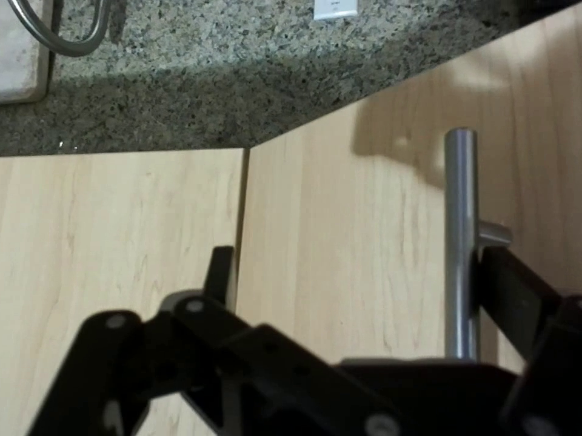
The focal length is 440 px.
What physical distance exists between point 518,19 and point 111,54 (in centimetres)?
66.5

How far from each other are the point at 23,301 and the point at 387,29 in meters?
0.596

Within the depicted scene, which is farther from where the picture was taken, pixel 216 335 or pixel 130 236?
pixel 130 236

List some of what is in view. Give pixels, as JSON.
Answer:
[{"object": "bar handle", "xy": [462, 241]}]

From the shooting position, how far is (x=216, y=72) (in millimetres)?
738

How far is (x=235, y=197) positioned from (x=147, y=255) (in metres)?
0.089

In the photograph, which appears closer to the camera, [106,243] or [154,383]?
[154,383]

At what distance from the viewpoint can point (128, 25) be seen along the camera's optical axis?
805 millimetres

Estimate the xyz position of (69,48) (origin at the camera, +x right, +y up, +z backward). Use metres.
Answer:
(-0.343, 0.262, -0.677)

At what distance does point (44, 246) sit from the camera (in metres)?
0.390

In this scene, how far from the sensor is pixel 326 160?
1.081 feet

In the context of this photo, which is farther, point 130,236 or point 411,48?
point 411,48

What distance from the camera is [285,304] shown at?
323 millimetres

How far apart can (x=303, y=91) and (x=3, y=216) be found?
0.448 metres

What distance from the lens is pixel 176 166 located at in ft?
1.226

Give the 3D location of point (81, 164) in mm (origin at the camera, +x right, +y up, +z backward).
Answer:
(-192, 49, -400)

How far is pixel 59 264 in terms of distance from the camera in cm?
38.2

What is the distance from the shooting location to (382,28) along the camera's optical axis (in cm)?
67.6
